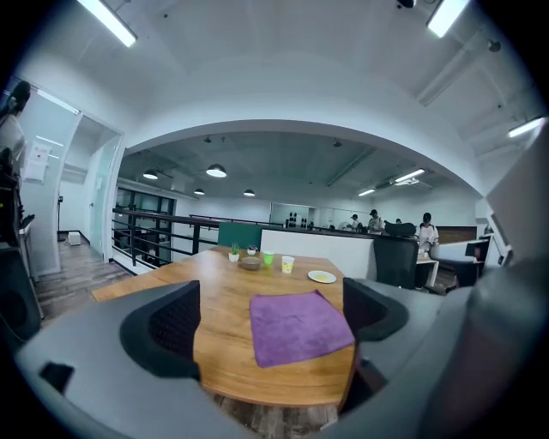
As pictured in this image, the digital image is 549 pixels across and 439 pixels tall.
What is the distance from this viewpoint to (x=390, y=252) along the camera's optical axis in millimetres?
938

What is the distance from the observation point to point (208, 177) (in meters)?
5.189

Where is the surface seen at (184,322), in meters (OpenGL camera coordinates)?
(-0.064, -0.076, -0.068)

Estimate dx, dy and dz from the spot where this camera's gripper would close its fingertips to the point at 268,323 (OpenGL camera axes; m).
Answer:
(-0.022, -0.251, -0.202)

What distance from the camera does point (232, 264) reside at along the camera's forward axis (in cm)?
75.2

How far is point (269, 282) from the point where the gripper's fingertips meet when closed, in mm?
533

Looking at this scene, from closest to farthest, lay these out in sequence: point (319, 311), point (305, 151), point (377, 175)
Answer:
1. point (319, 311)
2. point (305, 151)
3. point (377, 175)

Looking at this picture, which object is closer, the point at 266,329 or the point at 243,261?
the point at 266,329

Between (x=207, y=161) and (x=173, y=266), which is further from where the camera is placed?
(x=207, y=161)

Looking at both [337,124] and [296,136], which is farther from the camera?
[296,136]

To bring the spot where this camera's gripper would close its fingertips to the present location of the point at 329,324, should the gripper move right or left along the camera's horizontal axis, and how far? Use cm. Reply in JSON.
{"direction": "right", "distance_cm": 16.5}

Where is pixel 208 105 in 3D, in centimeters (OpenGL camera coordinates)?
(-88.0, 155.4, -132.0)

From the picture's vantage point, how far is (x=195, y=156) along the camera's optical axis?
3.818m

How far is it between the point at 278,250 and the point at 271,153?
350.9cm

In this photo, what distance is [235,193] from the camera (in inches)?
209.43

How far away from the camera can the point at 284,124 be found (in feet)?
4.247

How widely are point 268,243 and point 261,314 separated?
30.61 inches

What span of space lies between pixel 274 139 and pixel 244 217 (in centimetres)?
323.9

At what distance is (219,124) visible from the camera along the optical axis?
52.32 inches

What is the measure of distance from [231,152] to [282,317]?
4353mm

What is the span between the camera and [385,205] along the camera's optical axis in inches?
181.06

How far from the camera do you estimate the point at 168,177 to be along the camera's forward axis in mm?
4337

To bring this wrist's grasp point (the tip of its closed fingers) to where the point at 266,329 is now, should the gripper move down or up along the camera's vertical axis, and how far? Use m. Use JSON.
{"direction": "down", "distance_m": 0.250}

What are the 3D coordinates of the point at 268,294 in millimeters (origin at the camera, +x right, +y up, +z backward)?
(-20, -306, -475)

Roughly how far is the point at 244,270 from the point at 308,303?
0.396 meters

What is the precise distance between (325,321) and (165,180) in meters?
6.332

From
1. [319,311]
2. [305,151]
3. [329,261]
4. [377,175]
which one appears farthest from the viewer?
[377,175]
